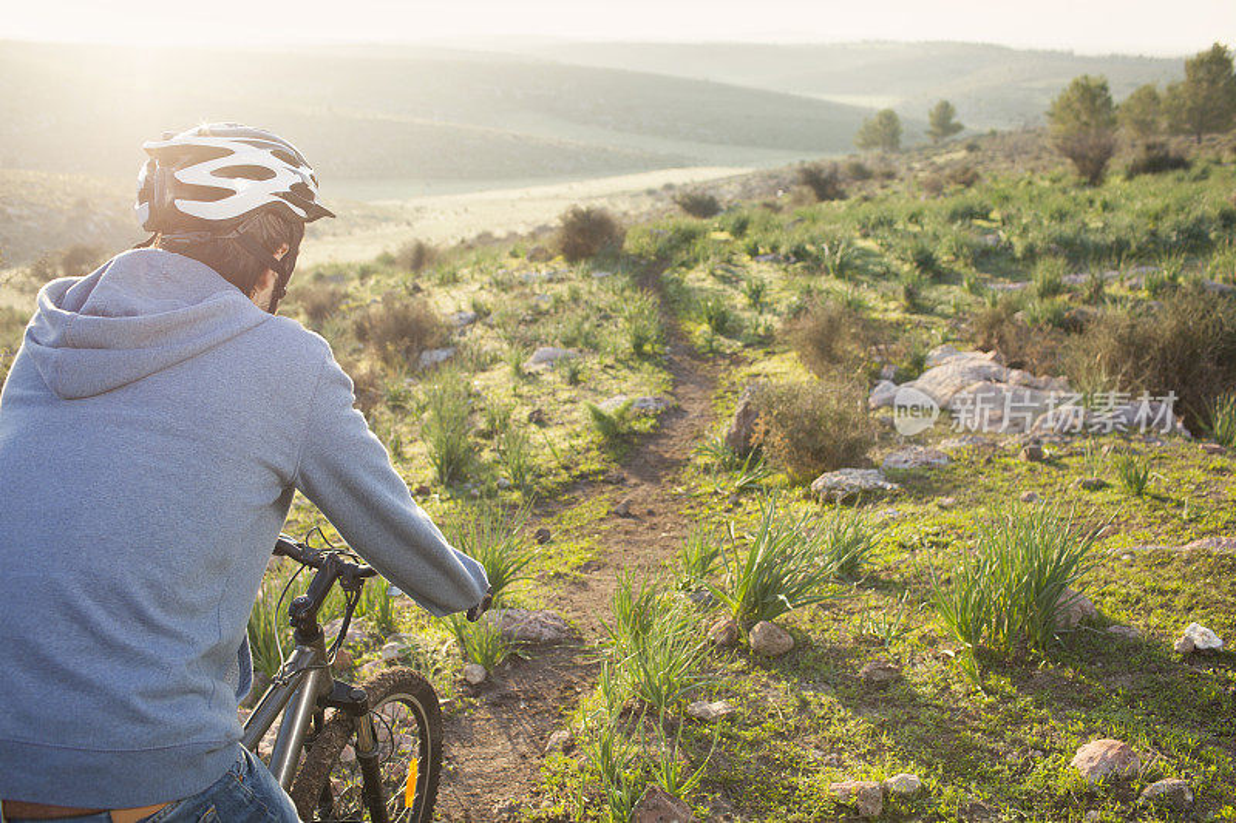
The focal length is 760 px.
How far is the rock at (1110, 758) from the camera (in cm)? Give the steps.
Endpoints: (1073, 766), (1136, 752)
Real span ~ 21.4 cm
Apparent span = sqrt((1136 - 1073)**2 + (766 - 752)**2) = 65 px
Depth = focal length * real span / apparent span = 760 * 21.4 / 65 = 250.2 cm
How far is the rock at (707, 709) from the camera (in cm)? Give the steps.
Endpoints: (686, 710), (734, 710)
Real span ~ 19.3 cm
Apparent span = 734 - 686 = 48 px
Depth = focal length * real span / apparent span = 760 * 19.3 / 48 = 305.6 cm
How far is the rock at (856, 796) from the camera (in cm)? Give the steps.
Endpoints: (829, 792), (883, 793)
Real span ~ 18.0 cm
Apparent span = sqrt((883 - 829)**2 + (793 - 792)**2) = 54 px
Depth = focal length * real span / apparent span = 760 * 18.0 / 54 = 253.3 cm
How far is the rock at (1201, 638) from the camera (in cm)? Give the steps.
Endpoints: (1193, 622), (1219, 650)
Real span ~ 15.1 cm
Apparent span = sqrt((1219 - 1193)**2 + (650 - 622)**2) = 38 px
Depth = focal length * real span / apparent span = 760 * 15.1 / 38 = 302.0 cm
